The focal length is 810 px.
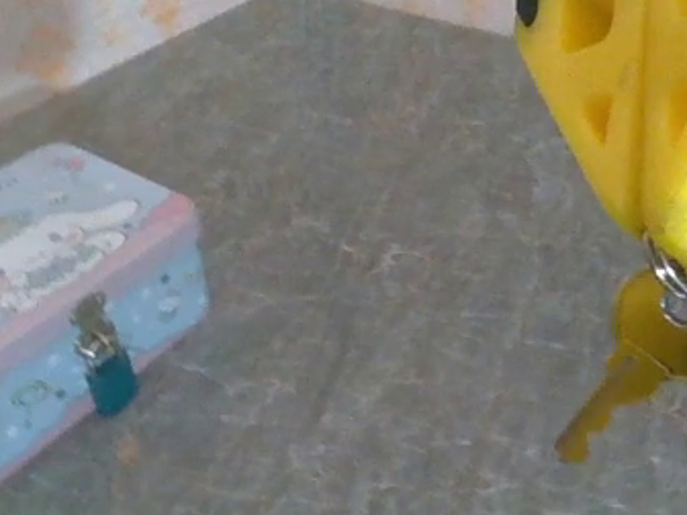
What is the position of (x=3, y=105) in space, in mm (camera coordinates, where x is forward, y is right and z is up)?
(677, -288, 128)

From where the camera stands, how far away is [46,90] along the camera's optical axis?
0.708 m

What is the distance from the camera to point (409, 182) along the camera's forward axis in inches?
23.07

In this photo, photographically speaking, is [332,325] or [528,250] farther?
[528,250]

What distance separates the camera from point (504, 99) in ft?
2.247

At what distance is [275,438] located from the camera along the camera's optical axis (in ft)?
1.318

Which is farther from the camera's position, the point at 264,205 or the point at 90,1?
the point at 90,1

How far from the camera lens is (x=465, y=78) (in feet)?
2.347

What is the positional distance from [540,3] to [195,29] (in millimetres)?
759

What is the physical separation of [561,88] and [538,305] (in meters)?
0.388

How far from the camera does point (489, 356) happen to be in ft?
1.457

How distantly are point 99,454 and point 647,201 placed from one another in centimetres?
36.2

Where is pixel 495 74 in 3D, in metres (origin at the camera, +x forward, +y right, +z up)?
(0.721, 0.135, 0.162)

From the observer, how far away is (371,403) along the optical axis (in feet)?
1.372

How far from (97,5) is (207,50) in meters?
0.109

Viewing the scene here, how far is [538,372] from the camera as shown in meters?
0.433

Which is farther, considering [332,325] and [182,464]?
[332,325]

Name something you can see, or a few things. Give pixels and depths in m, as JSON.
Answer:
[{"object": "key", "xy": [632, 377], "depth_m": 0.093}]
